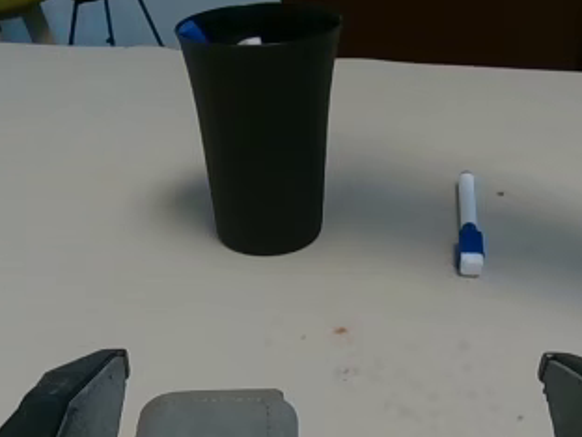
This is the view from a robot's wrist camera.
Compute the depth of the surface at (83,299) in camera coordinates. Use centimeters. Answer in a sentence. The surface at (83,299) appears at a camera distance of 36.2 cm.
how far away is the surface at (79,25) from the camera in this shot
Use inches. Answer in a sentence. The depth of the surface at (79,25) is 90.8 in.
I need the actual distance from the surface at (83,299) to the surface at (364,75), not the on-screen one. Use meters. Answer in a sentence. The surface at (83,299) and the surface at (364,75) are 0.374 m apart.
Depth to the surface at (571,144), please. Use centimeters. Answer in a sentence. Along the camera's viewing axis, the surface at (571,144) is 50.7 cm out.
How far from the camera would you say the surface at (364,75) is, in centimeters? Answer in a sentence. The surface at (364,75) is at a depth of 65.4 cm.
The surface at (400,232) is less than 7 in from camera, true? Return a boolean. False
